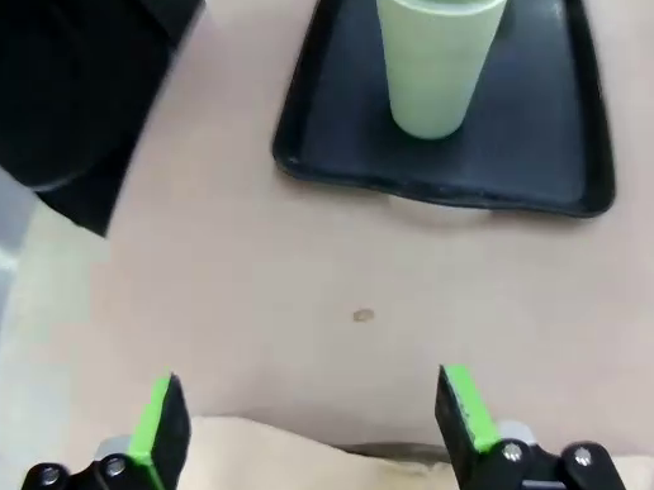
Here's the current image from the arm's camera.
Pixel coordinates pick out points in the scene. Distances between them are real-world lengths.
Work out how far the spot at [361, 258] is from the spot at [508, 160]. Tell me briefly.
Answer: Around 6.0 in, point to point.
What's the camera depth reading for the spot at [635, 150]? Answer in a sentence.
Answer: I'd estimate 14.3 in.
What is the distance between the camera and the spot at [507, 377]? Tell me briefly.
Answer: Roughly 12.4 in.
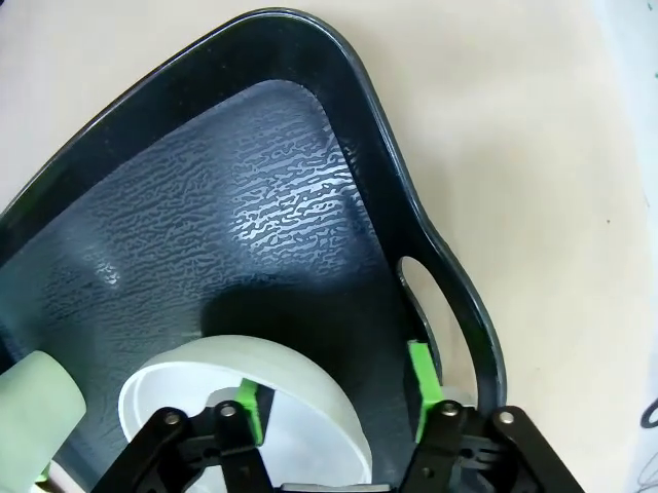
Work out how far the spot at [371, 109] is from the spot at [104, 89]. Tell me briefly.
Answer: Around 5.2 in, point to point.
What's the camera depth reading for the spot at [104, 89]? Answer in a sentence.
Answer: I'd estimate 5.7 in.
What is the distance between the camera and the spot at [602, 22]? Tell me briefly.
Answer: Roughly 4.0 in.
